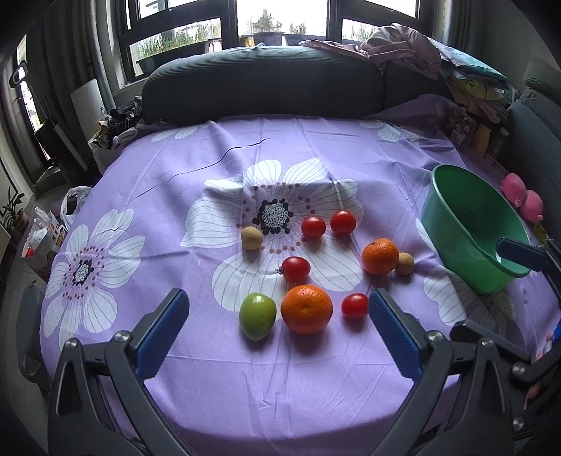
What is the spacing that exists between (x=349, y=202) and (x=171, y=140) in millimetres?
443

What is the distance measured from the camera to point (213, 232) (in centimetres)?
24.7

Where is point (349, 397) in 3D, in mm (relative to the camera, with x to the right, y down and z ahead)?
(55, 135, 128)

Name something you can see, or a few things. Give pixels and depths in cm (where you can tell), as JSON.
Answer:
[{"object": "green apple", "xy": [257, 316], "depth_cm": 17.4}, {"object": "dark sofa cushion", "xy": [259, 81], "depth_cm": 49.2}, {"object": "pink plush toy", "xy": [522, 196]}, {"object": "purple flowered cloth", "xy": [315, 147], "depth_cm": 40.2}, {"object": "empty green bowl", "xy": [473, 224]}]

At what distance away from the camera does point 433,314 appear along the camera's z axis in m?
0.172

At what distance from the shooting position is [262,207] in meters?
0.277

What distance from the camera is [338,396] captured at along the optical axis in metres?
0.130

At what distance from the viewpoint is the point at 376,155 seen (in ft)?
1.272

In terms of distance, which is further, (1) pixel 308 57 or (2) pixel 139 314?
(1) pixel 308 57

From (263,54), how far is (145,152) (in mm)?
420

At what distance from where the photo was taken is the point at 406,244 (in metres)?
0.235

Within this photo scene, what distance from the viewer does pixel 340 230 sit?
0.853 ft

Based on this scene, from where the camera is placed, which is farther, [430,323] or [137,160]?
[137,160]

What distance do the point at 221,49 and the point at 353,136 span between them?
1042 millimetres

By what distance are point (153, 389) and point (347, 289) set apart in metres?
0.220

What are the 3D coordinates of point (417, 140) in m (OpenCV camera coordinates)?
(0.347, -0.227, 0.438)

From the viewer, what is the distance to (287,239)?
264mm

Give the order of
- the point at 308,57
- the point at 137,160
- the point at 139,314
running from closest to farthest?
the point at 139,314
the point at 137,160
the point at 308,57
